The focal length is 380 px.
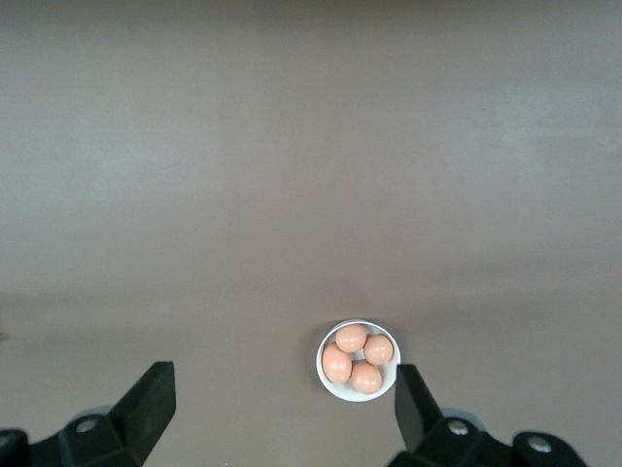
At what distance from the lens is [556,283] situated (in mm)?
558

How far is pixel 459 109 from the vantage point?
52.8cm

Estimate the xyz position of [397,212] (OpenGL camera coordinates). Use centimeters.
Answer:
(12.1, 3.3, -54.6)

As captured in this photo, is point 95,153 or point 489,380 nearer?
point 95,153

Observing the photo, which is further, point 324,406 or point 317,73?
point 324,406

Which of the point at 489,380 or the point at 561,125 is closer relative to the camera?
the point at 561,125

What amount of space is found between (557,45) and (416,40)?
0.197m

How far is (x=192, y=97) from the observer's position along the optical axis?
1.729ft

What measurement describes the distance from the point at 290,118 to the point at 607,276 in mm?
526

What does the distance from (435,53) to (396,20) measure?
7.1cm

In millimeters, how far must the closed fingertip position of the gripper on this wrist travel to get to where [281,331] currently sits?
415

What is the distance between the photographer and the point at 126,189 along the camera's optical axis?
543 millimetres

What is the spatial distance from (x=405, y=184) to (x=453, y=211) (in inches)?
3.17

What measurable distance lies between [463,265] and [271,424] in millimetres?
384

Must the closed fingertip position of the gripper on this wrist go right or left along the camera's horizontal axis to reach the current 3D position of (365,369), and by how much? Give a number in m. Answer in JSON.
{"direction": "right", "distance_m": 0.084}

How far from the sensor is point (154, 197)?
0.544 metres

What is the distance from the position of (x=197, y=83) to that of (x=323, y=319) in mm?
385

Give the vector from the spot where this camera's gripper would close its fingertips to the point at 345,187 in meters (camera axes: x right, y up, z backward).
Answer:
(0.057, 0.128, -0.378)

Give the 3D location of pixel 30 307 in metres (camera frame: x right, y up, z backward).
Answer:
(-0.430, -0.111, -0.566)

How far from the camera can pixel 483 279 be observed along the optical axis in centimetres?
55.7

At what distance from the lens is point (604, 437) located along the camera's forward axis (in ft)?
1.923

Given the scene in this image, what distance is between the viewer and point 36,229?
0.551 metres

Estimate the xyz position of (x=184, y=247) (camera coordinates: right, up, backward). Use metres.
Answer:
(-0.190, -0.018, -0.553)

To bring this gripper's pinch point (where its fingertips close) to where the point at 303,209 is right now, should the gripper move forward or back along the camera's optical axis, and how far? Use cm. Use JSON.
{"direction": "forward", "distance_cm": 38.2}

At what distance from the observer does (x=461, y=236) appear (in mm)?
550
